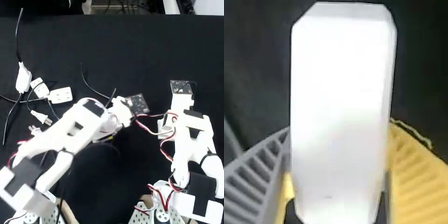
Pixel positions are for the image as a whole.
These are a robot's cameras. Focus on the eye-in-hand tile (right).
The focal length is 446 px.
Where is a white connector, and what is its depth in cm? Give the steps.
Position in the image: (341, 78)
Edge pixels: (290, 119), (388, 122)
Size in pixels = √((388 - 290)² + (122 - 119)²) = 98 px
Actual size ≈ 2.2 cm
Depth = focal length · actual size / size in pixels = 446 · 2.2 / 98 = 10.0 cm
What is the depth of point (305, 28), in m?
0.09
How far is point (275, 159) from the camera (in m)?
0.11
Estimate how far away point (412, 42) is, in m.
0.13
